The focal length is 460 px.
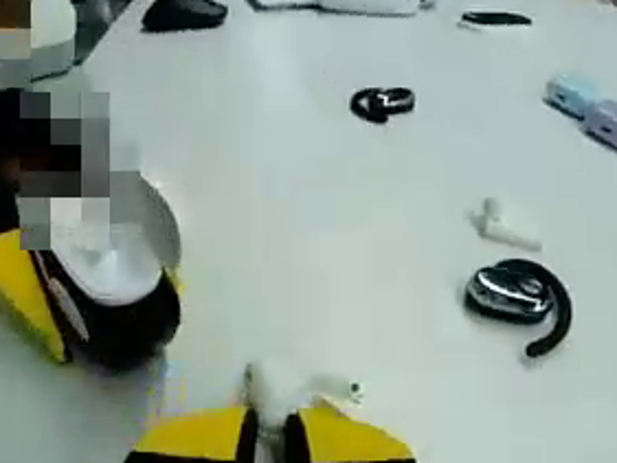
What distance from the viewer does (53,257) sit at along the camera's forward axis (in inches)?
4.76

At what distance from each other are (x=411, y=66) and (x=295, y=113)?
0.462 ft

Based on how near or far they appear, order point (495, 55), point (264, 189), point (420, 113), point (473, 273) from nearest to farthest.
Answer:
point (473, 273) → point (264, 189) → point (420, 113) → point (495, 55)

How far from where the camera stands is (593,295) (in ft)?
0.547

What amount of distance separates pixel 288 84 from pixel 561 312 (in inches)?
9.92

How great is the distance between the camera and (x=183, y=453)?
81 millimetres

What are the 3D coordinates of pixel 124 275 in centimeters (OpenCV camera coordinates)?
(-5.0, 1.3, 11.9)

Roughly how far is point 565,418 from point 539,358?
0.025 m

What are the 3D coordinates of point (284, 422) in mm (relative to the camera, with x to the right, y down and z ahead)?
(-6, 54, 124)

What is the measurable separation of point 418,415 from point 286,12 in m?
0.524

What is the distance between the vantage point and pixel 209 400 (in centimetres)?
13.2

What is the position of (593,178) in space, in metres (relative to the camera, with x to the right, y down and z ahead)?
(0.171, -0.028, 0.238)

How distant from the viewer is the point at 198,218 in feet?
0.665

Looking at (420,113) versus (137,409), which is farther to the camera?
(420,113)

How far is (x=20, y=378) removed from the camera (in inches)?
5.11

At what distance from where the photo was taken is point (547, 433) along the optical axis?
0.399 feet

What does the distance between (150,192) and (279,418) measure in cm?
7.3

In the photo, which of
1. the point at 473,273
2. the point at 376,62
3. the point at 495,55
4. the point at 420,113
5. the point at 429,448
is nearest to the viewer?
the point at 429,448

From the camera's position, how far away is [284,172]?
0.766 ft

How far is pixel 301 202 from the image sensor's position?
21.4cm

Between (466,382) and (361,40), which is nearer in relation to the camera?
(466,382)

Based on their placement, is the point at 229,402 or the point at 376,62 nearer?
the point at 229,402
